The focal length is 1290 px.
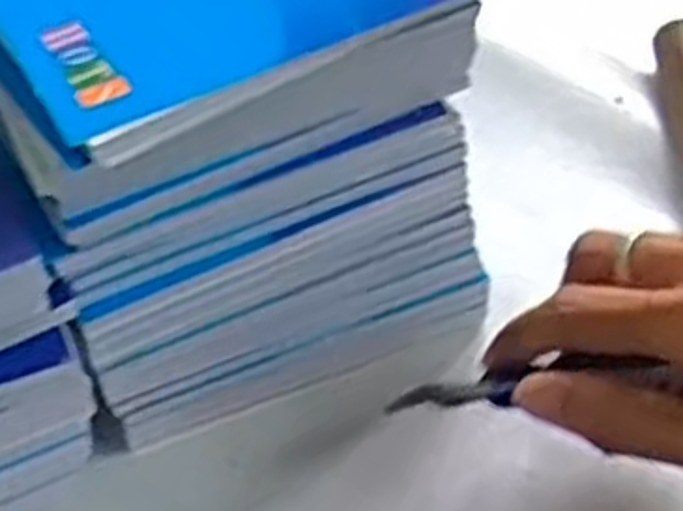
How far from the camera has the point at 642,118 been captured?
51.6cm

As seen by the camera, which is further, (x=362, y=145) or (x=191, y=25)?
(x=362, y=145)

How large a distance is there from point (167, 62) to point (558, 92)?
236 mm

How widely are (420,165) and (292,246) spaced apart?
4.7cm

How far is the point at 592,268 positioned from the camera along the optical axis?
374mm

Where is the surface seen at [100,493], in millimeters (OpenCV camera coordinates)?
(-77, 76, 409)

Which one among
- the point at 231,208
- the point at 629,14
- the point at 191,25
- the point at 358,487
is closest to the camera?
the point at 191,25

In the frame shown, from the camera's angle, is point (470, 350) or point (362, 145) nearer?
point (362, 145)

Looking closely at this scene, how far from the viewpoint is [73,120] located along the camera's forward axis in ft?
1.033

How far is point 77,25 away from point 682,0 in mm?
313

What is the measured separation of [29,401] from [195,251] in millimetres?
63

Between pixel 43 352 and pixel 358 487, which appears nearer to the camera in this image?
pixel 43 352

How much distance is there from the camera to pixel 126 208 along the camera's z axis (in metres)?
0.350

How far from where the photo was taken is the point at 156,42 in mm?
331

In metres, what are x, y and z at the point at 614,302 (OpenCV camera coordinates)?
(0.074, 0.013, 0.350)

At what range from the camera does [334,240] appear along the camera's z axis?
1.306ft

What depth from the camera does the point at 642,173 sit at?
19.57 inches

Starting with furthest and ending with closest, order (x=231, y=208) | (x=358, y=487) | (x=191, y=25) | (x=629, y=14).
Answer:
1. (x=629, y=14)
2. (x=358, y=487)
3. (x=231, y=208)
4. (x=191, y=25)

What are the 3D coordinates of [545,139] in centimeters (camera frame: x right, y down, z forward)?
(8.0, -4.6, 50.5)

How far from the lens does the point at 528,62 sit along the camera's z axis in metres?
0.532

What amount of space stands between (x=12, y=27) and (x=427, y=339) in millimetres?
178

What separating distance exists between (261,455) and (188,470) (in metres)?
0.024

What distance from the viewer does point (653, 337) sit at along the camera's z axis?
0.346m
